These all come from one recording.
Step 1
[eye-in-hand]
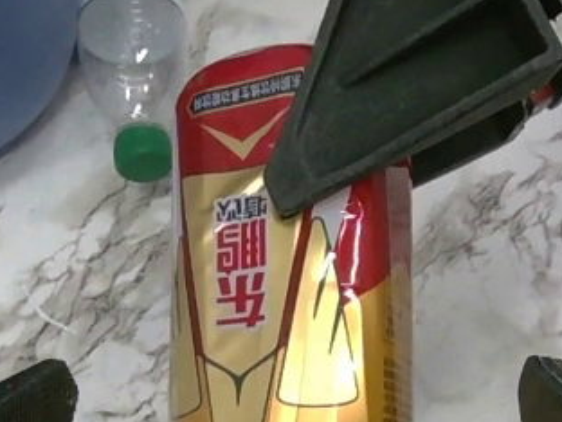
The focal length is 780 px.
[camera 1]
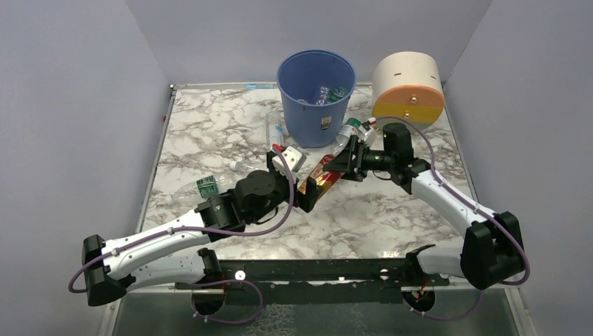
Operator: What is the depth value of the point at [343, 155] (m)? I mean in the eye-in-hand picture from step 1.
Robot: 0.202
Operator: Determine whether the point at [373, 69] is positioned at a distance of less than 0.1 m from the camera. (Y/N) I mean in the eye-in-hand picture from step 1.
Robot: N
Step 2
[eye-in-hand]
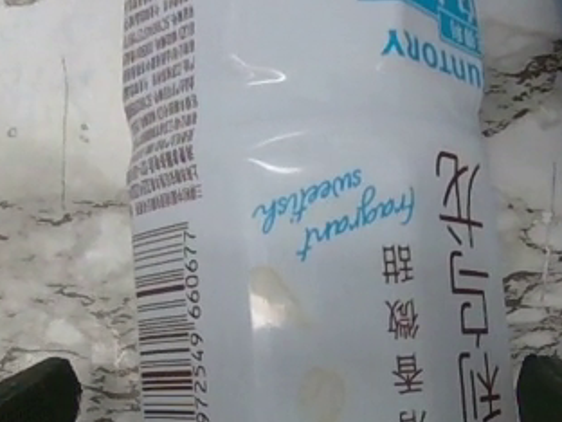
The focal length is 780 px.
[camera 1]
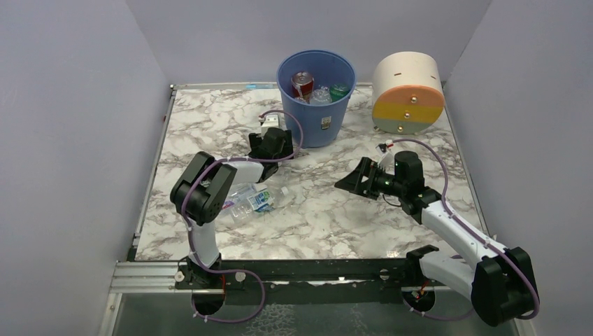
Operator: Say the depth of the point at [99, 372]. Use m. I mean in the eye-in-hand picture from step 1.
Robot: 0.405
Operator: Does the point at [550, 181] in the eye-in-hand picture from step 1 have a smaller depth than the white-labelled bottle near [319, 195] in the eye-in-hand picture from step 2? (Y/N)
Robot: N
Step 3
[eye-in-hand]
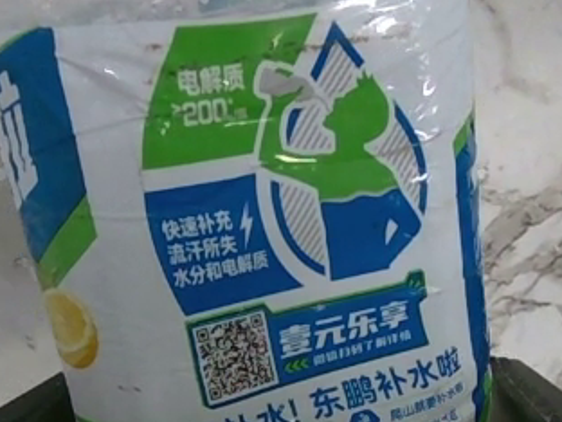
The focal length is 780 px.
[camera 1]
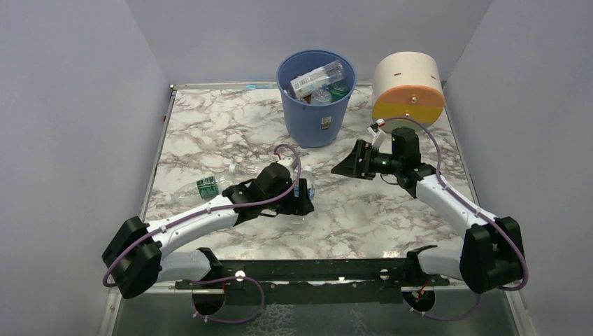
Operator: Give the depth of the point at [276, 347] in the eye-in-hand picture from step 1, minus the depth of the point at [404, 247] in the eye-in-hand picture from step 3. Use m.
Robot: 0.095
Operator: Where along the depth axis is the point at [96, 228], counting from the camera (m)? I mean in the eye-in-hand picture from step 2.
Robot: 0.173
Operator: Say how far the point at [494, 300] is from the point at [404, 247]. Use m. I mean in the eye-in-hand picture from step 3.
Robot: 0.203
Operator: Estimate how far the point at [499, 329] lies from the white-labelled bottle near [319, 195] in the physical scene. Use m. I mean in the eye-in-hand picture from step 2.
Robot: 0.038
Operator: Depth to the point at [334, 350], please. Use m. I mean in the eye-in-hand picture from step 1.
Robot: 0.192
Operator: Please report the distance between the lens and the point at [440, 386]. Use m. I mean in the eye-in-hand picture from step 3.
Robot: 0.106
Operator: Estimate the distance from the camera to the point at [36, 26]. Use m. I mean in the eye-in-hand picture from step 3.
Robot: 0.087
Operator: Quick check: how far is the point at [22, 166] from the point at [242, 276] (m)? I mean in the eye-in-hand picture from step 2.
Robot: 0.085
